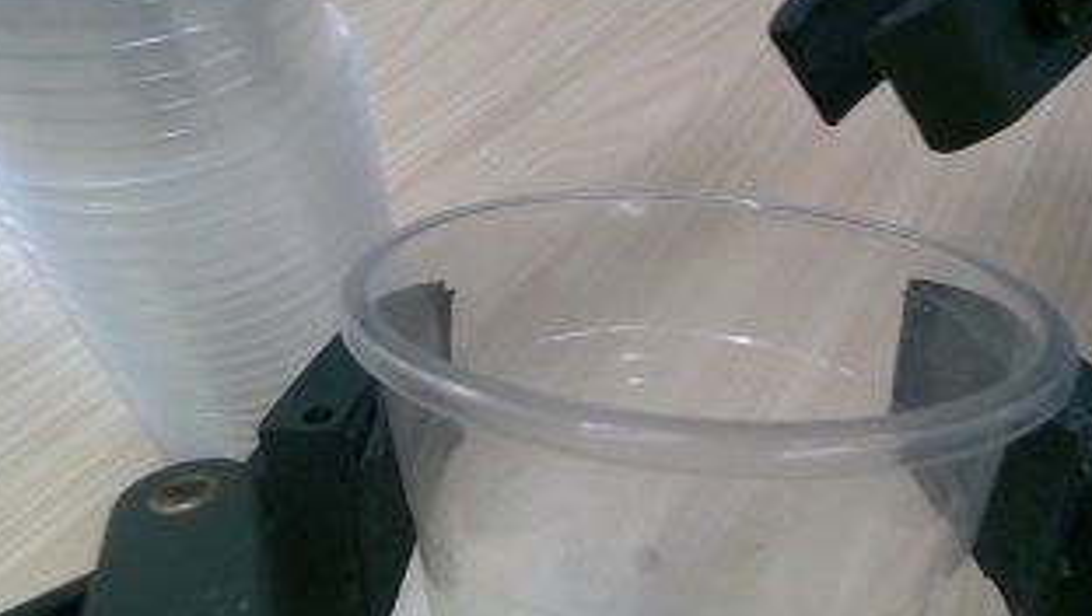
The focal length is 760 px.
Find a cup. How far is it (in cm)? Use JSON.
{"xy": [698, 509], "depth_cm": 5.9}
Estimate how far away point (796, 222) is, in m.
0.121
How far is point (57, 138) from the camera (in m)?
0.117
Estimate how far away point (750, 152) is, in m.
0.285
